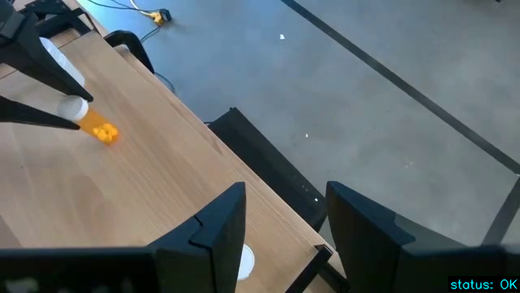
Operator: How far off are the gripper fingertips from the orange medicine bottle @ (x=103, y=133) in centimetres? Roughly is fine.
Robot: 25
